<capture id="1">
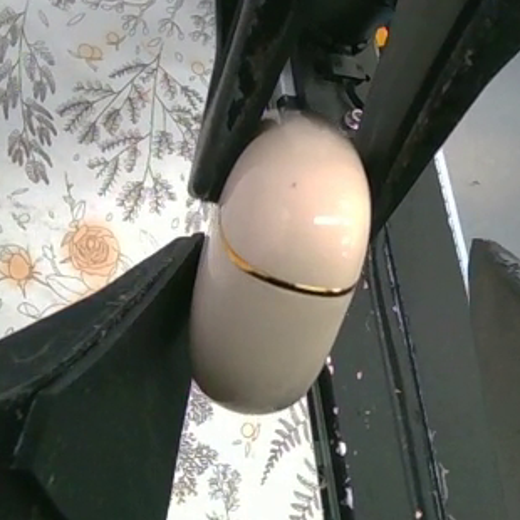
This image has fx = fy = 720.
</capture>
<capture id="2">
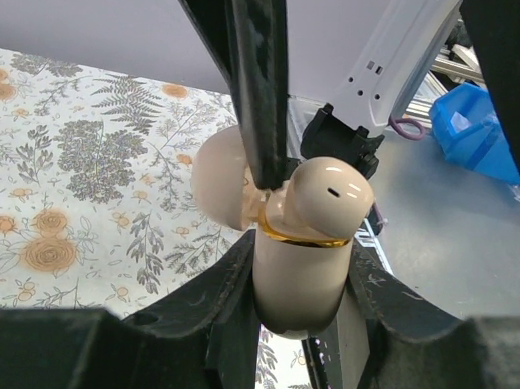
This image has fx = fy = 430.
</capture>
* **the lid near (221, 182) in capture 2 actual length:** 2.0 centimeters.
